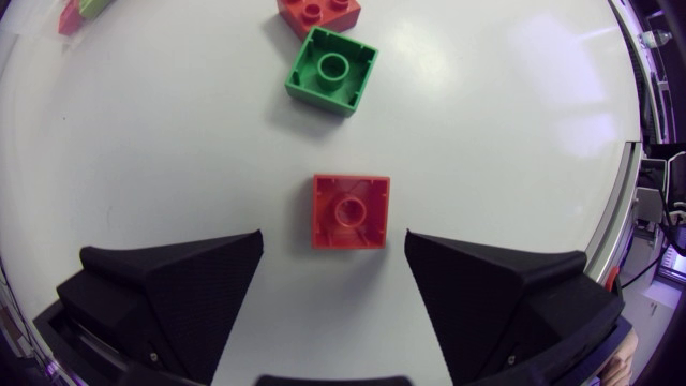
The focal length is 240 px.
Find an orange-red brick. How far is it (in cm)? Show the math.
Location: (351, 210)
Edge pixels: (312, 210), (387, 214)
Span in pixels = √((387 − 312)² + (214 − 210)²) = 75 px
Real span ≈ 3.2 cm
Depth = focal length × real span ÷ span in pixels = 240 × 3.2 ÷ 75 = 10.2 cm
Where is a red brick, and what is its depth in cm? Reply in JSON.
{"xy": [319, 11], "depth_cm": 9.4}
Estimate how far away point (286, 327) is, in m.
0.124
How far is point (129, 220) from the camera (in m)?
0.112
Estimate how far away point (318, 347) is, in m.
0.126
